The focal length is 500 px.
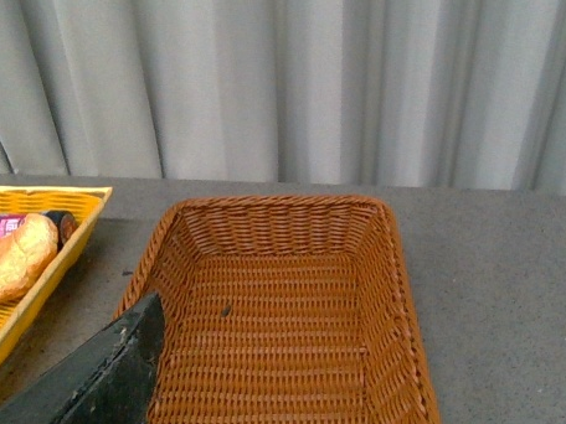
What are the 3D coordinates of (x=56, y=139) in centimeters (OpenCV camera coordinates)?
(-33.0, -10.7, 74.1)

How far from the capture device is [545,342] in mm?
444

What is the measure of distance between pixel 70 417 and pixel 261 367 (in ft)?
1.194

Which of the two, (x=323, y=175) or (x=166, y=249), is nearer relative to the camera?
(x=166, y=249)

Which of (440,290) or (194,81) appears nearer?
(440,290)

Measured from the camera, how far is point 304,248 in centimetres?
55.3

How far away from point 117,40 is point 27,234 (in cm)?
26.9

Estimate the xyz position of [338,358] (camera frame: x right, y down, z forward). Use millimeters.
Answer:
(48, 125, 423)

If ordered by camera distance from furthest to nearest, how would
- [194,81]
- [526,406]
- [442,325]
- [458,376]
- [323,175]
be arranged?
[323,175]
[194,81]
[442,325]
[458,376]
[526,406]

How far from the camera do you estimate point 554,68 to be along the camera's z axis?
608mm

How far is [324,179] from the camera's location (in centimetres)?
72.6

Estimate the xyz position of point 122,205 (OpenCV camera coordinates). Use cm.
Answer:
(-21.7, -1.0, 68.6)

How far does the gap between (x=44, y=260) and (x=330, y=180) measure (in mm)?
388

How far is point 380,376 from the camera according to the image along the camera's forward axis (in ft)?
1.274

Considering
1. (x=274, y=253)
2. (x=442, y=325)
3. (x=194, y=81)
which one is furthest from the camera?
(x=194, y=81)

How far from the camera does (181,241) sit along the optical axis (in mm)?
534

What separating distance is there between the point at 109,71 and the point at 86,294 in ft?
0.948

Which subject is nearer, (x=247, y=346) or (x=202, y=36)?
(x=247, y=346)

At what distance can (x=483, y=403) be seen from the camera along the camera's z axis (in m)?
0.394

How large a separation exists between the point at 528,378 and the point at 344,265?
20.4 centimetres

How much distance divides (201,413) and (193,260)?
187 mm

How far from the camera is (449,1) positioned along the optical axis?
1.870 feet

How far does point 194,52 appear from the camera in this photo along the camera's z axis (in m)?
0.633
